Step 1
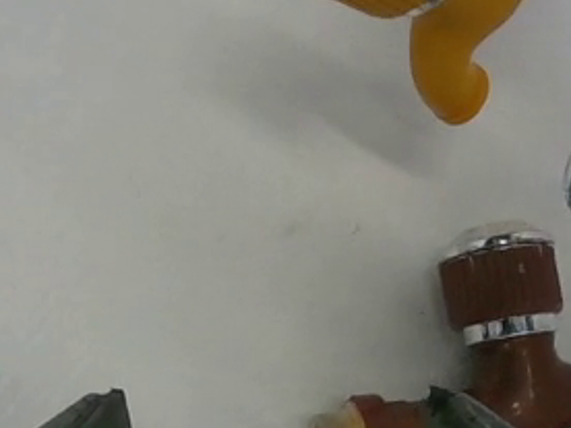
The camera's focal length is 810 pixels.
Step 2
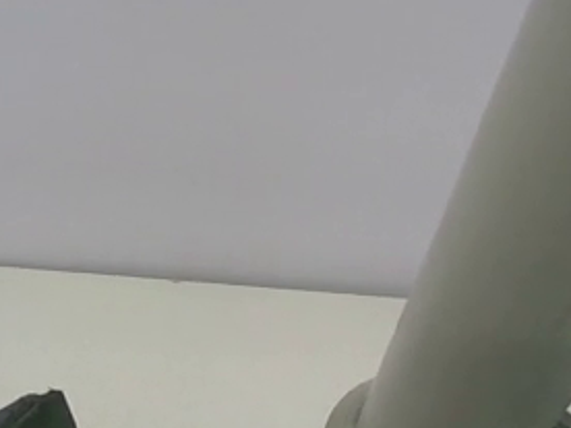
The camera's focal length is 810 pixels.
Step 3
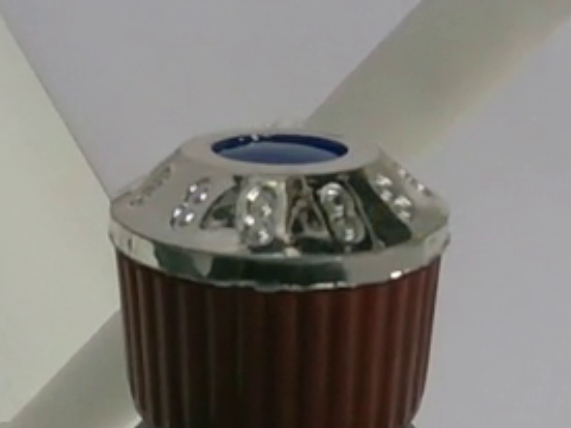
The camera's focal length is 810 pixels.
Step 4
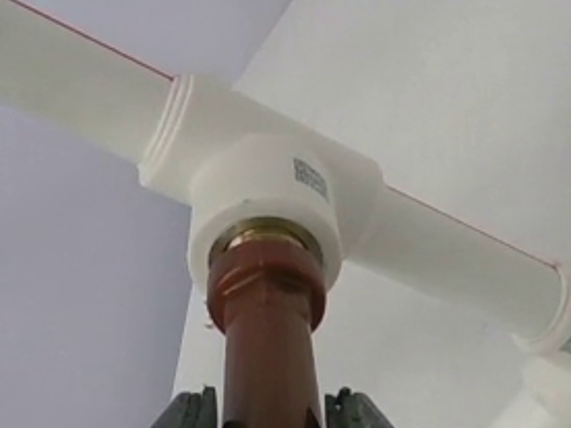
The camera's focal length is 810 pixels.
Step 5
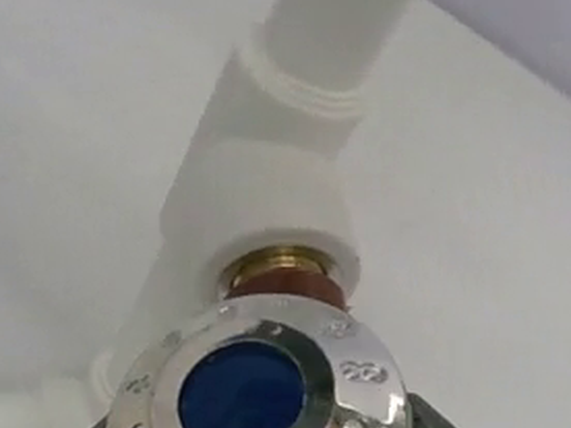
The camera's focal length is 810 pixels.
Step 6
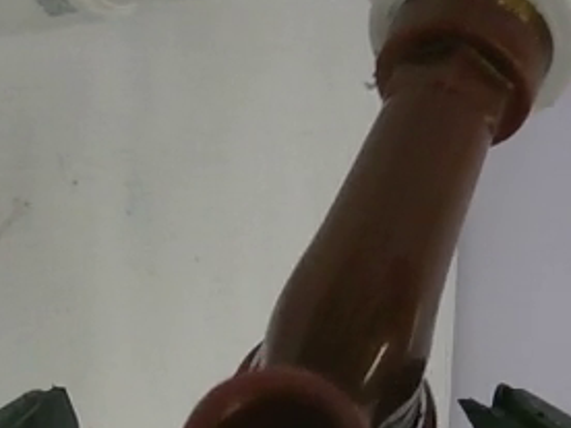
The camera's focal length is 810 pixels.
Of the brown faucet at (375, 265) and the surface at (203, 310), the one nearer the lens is the brown faucet at (375, 265).
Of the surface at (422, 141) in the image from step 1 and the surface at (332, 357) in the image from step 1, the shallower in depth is the surface at (332, 357) in the image from step 1.
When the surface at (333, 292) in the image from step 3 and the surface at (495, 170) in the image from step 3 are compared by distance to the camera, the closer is the surface at (333, 292) in the image from step 3.
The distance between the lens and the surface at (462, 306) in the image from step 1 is 0.252 metres.
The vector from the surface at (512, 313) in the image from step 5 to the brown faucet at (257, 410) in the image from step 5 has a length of 0.363 metres.
